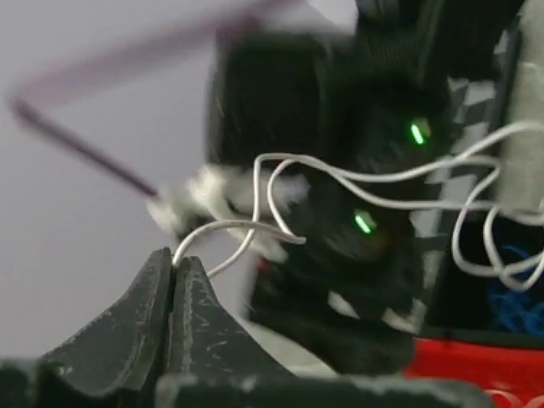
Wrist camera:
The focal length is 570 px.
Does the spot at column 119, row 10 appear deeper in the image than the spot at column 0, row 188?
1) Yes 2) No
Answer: 1
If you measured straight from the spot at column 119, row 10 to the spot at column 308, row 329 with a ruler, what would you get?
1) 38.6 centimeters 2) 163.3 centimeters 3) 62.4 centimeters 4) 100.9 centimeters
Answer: 3
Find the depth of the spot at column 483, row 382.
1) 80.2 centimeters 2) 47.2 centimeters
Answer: 2
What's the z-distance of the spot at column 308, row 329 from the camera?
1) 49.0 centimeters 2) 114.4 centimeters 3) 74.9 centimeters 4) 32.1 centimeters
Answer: 4
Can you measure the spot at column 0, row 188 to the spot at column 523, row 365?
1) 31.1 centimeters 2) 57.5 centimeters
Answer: 2
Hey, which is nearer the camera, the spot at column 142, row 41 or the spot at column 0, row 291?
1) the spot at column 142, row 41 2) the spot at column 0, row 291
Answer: 2
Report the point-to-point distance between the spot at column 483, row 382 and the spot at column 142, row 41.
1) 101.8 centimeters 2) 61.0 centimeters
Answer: 2
